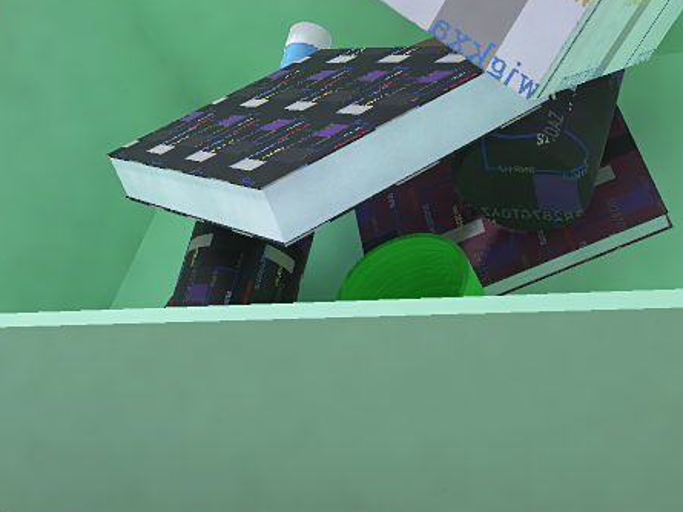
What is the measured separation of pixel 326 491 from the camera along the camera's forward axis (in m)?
0.648

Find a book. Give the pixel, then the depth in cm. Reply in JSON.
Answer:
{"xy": [318, 138], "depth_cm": 59.4}

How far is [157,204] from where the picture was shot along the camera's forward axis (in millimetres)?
717

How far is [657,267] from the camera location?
74.0cm

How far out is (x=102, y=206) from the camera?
3.069ft

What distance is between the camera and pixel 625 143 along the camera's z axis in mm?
800

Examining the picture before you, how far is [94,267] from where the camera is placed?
92.4 centimetres
